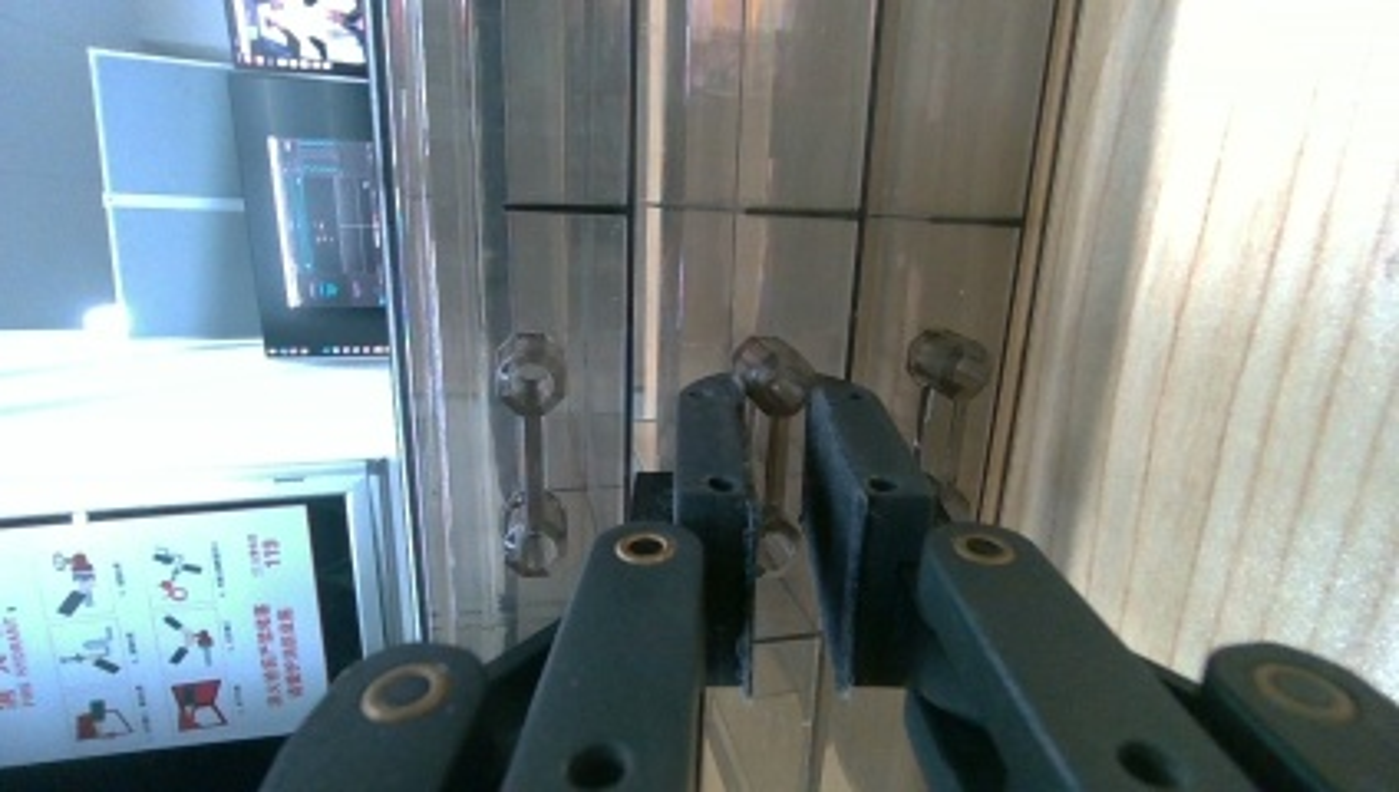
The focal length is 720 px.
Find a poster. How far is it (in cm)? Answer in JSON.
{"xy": [169, 631], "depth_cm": 140.3}
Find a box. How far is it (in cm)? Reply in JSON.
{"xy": [744, 169], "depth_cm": 8.9}
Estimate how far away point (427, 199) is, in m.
0.080
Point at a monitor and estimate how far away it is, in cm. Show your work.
Position in the image: (318, 206)
Edge pixels: (297, 76), (332, 354)
Size in pixels = √((332 − 297)² + (354 − 76)²) = 280 px
Actual size ≈ 64.0 cm
Distance = focal length × actual size ÷ size in pixels = 720 × 64.0 ÷ 280 = 164.6 cm
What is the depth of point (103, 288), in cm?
173.3
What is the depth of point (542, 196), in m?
0.084
